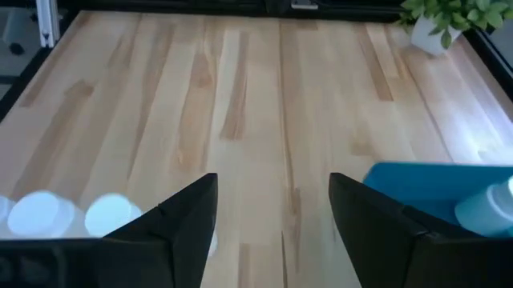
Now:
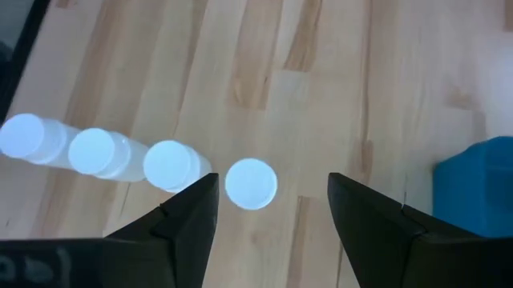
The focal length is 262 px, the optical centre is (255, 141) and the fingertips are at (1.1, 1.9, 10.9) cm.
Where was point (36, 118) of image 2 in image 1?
out of view
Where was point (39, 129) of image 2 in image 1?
out of view
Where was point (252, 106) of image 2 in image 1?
[194, 169]
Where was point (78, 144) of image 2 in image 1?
[21, 207]
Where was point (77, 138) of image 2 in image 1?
[20, 201]
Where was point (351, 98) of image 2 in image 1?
[277, 155]
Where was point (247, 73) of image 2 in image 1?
[189, 144]
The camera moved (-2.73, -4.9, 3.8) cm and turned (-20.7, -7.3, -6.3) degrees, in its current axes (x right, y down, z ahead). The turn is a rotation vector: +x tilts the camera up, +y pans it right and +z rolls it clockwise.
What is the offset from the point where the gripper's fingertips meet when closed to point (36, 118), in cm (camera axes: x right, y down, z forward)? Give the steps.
In image 1: out of view, so can't triangulate
Estimated depth ≈ 20.3 cm
Right of the camera ≈ -17.2 cm
Down from the camera ≈ -1.9 cm
From the fingertips = (right, down, depth) - fingertips = (-17.2, -1.9, 20.3) - (1.1, 1.9, 10.9) = (-18.3, -3.8, 9.4) cm
Between the fingers? no
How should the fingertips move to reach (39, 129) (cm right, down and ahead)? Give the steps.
In image 1: out of view, so can't triangulate
Estimated depth ≈ 20.1 cm
Right of the camera ≈ -16.8 cm
Down from the camera ≈ -1.0 cm
From the fingertips = (right, down, depth) - fingertips = (-16.8, -1.0, 20.1) - (1.1, 1.9, 10.9) = (-17.9, -2.9, 9.2) cm
Between the fingers? no
